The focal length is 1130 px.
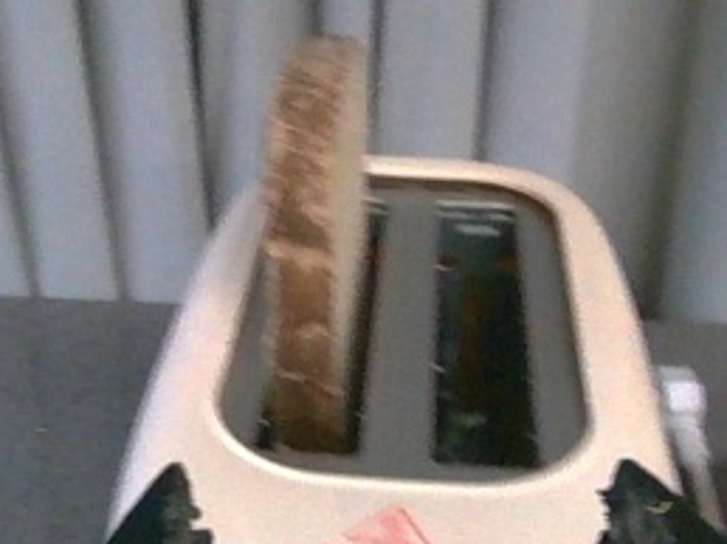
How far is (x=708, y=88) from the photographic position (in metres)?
0.559

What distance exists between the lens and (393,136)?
536 millimetres

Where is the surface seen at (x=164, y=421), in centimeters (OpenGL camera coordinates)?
(-4.6, -3.5, -26.0)

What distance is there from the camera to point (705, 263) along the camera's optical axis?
1.976ft

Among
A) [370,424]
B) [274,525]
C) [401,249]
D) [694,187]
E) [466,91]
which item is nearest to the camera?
[274,525]

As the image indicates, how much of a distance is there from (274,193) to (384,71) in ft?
0.867

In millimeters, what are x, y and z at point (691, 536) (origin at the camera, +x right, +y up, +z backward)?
(25, -20, -87)

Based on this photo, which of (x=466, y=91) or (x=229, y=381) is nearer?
(x=229, y=381)

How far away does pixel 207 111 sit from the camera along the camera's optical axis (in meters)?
0.551

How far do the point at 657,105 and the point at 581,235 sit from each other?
25.6 cm

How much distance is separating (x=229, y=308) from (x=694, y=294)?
1.239 ft

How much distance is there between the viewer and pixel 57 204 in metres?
0.574

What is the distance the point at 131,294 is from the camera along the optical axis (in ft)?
1.996

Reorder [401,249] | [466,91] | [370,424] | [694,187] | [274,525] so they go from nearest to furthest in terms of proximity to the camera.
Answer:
[274,525]
[370,424]
[401,249]
[466,91]
[694,187]

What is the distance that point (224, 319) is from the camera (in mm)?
297

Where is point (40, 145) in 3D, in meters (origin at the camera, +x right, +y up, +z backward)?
(-0.163, 0.064, -0.555)

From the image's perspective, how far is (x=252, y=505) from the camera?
0.234 metres

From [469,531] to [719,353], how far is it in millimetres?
387

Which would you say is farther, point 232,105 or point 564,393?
point 232,105

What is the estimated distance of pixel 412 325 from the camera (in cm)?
31.1

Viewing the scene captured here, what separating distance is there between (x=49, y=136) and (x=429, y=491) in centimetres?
37.0

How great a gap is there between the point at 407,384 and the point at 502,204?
108 millimetres

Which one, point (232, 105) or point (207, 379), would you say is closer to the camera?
point (207, 379)
